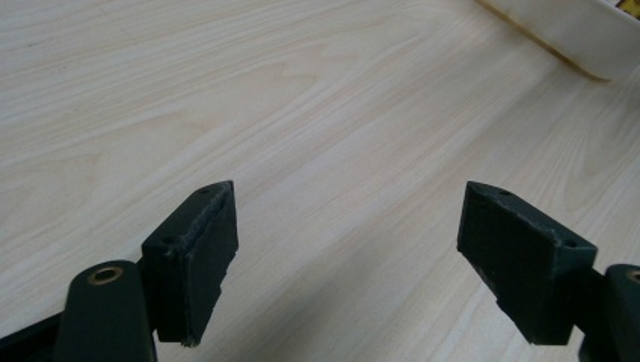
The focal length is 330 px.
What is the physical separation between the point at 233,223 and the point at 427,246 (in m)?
0.109

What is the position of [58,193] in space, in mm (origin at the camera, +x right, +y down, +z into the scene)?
(-118, 6, 146)

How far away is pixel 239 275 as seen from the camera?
0.142 meters

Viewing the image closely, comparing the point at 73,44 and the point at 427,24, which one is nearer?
the point at 73,44

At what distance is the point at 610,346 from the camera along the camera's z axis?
0.195 feet

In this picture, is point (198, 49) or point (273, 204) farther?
point (198, 49)

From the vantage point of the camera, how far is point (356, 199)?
17.4 centimetres

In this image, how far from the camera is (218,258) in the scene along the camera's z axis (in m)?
0.083

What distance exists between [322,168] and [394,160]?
1.76 inches

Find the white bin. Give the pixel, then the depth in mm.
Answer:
[581,36], 265 mm

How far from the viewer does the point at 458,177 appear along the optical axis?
0.195 metres

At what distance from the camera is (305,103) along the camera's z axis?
0.204 m

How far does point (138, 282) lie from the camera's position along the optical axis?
0.063 m

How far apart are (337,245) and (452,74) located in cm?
17.1

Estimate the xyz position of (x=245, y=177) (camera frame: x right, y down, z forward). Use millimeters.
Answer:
(-38, -2, 169)

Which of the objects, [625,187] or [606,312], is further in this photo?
[625,187]

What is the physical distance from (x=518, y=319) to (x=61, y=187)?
18.2cm

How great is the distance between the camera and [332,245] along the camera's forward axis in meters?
0.158
